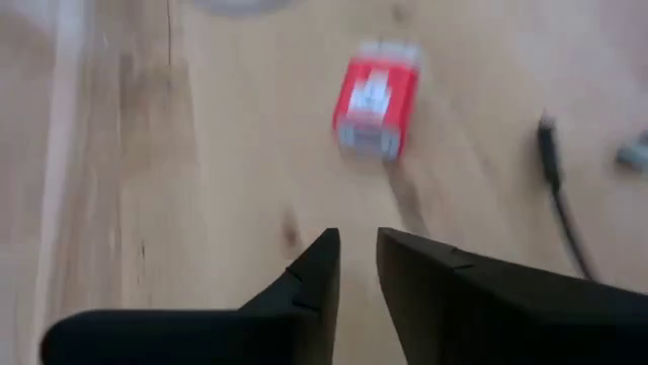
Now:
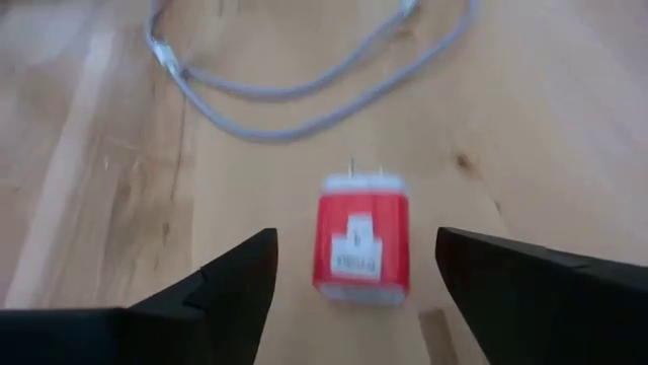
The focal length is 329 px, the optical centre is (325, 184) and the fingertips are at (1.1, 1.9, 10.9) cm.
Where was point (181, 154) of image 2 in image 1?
[170, 24]
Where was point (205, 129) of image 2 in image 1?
[187, 2]
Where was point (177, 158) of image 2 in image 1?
[168, 28]
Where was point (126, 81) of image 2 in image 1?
out of view
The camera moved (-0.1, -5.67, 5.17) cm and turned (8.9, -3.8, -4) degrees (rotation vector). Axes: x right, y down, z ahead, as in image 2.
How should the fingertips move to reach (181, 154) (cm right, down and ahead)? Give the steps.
Same point in image 1: (170, 24)
Lens distortion: small
Without the rotation = (170, 24) rotated by (-8.9, 3.8, 4) degrees = (213, 78)
Shift in y = 78 - 154 = -76 px
Pixels from centre = 78 - 184 = -106 px
Depth = (focal length × move down - pixels from centre × move ahead) / shift = (329 × (-5.67) - (-106) × 5.17) / (-76) = (-1865.43 - (-548.02)) / (-76) = -1317.41 / (-76) = 17.3 cm
Right of the camera = (x - centre x) × depth / focal length = (181 - 325) × 17.3 / 329 = -7.6 cm
Down from the camera = (y - centre y) × depth / focal length = (154 - 184) × 17.3 / 329 = -1.6 cm
Offset = (right, down, depth) - fingertips = (-7.6, -1.6, 17.3) - (1.1, 1.9, 10.9) = (-8.7, -3.5, 6.4) cm
Between the fingers? no
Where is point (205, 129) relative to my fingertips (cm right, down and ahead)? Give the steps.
Same point in image 1: (187, 2)
Lens distortion: small
Without the rotation = (187, 2) rotated by (-8.9, 3.8, 4) degrees = (231, 60)
Shift in y = 60 - 129 = -69 px
Pixels from centre = 60 - 184 = -124 px
Depth = (focal length × move down - pixels from centre × move ahead) / shift = (329 × (-5.67) - (-124) × 5.17) / (-69) = (-1865.43 - (-641.08)) / (-69) = -1224.35 / (-69) = 17.7 cm
Right of the camera = (x - centre x) × depth / focal length = (205 - 325) × 17.7 / 329 = -6.5 cm
Down from the camera = (y - centre y) × depth / focal length = (129 - 184) × 17.7 / 329 = -3.0 cm
Offset = (right, down, depth) - fingertips = (-6.5, -3.0, 17.7) - (1.1, 1.9, 10.9) = (-7.6, -4.9, 6.8) cm
Between the fingers? no
